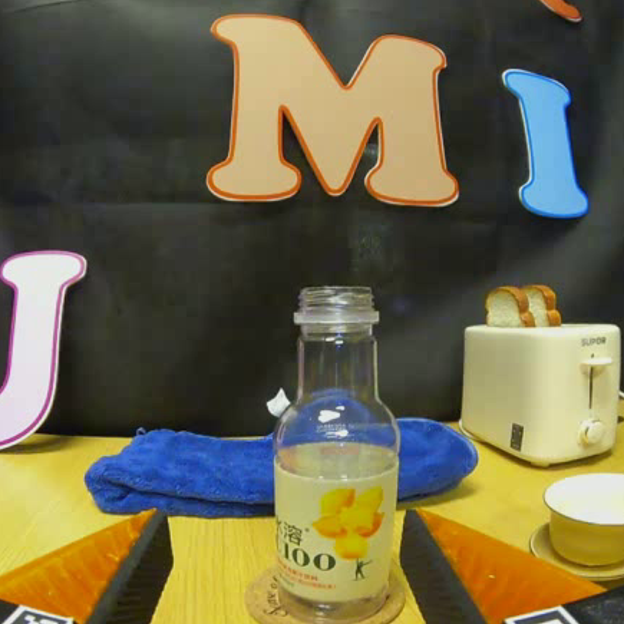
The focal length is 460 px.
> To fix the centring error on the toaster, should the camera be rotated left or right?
right
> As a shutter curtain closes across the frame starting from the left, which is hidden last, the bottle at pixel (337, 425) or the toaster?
the toaster
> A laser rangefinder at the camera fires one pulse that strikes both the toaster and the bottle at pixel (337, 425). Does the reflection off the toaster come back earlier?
no
